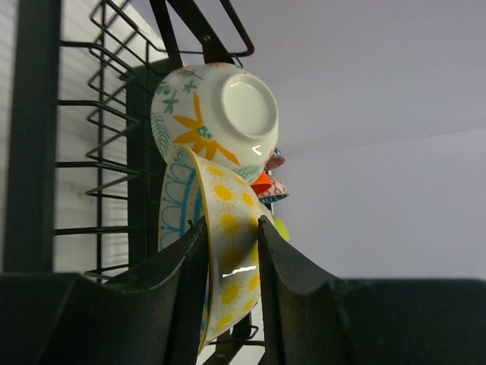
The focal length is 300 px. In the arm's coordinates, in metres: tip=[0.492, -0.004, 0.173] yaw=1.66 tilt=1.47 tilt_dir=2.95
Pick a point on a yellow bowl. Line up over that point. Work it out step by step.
Yellow bowl: at (226, 201)
Spot straight below the gripper: (231, 233)
Gap right in the image: about -0.004 m
Gap up in the image: about 0.015 m
Image right, in the arm's axes = (cos(yaw), sin(yaw)) = (cos(1.66), sin(1.66)) = (-0.089, 0.996)
Image up, in the arm's axes = (-sin(yaw), cos(yaw)) = (-0.996, -0.089)
Move = gap right * image right + gap up * image up = -0.004 * (-0.089, 0.996) + 0.015 * (-0.996, -0.089) = (-0.015, -0.005) m
Target = tip + move = (0.492, -0.004) + (-0.015, -0.005) = (0.477, -0.009) m
Distance to move = sqrt((-0.015)^2 + (-0.005)^2) = 0.016 m
Lined up already (within 0.02 m)? 0.016 < 0.02, so yes
